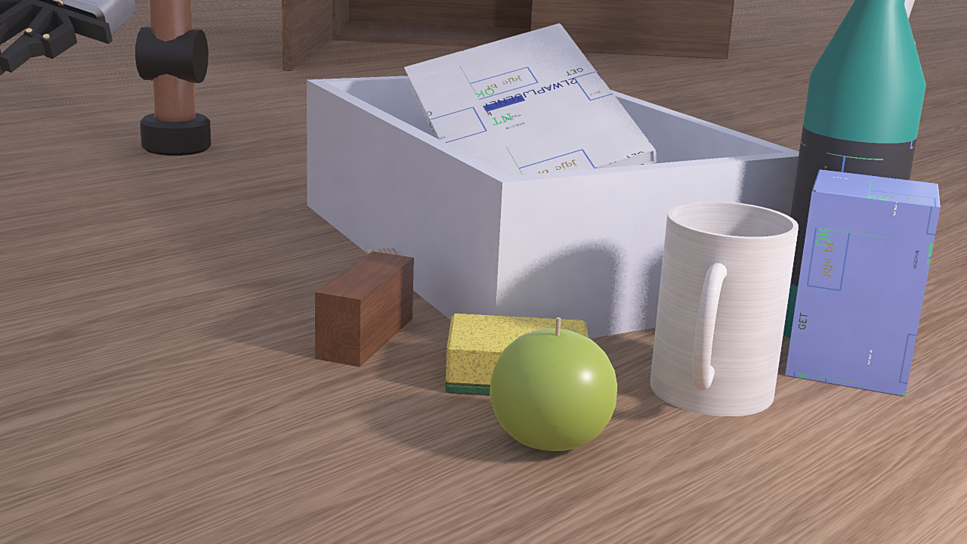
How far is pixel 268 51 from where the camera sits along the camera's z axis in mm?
1959

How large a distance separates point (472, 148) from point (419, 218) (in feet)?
0.268

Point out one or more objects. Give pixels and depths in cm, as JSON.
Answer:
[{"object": "block", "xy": [363, 308], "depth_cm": 73.7}, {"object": "book", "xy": [528, 106], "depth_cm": 93.4}]

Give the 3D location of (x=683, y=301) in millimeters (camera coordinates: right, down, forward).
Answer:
(121, 18, 691)

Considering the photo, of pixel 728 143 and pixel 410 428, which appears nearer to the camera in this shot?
pixel 410 428

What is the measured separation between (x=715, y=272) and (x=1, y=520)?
1.307 ft

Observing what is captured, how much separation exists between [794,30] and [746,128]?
1.174m

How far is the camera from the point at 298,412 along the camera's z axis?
67.9cm

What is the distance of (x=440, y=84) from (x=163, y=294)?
0.972 feet

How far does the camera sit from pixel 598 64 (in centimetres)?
199.4

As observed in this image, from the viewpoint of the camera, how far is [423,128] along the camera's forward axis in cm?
110.7

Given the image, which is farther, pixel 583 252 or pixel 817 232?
pixel 583 252

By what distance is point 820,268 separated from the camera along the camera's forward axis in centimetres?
73.4

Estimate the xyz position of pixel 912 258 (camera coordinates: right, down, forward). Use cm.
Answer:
(26.7, -0.9, 71.3)

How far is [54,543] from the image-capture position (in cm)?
54.0

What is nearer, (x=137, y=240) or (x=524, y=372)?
(x=524, y=372)

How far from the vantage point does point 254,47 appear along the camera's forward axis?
1.999 m

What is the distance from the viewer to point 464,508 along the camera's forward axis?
0.587 metres
